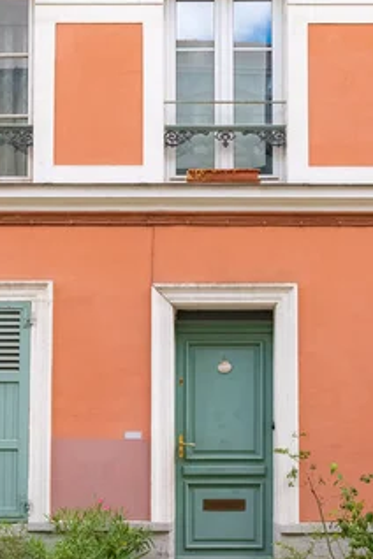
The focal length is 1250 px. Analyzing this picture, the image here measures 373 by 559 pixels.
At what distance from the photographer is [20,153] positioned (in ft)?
34.4

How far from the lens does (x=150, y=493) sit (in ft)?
33.2

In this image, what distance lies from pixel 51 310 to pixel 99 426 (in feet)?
3.31

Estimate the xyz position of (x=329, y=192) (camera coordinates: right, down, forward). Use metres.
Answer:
(1.16, -0.70, 10.03)

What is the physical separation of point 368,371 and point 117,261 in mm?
2226

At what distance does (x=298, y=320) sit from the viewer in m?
10.2

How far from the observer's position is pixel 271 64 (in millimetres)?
10544

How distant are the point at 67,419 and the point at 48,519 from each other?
2.60 feet

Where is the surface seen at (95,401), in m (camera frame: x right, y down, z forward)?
(-0.73, 0.98, 10.17)

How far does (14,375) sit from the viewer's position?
10.2m

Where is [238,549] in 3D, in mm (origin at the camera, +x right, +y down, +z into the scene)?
(429, 2210, 10459)

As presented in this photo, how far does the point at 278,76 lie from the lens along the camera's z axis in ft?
34.4

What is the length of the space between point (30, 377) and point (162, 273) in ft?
4.42

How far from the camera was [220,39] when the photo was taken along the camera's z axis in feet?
34.6

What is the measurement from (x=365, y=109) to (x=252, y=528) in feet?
11.7

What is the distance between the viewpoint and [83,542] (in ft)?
30.4

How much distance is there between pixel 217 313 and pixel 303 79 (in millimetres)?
2078

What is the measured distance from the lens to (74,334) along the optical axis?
10.2m
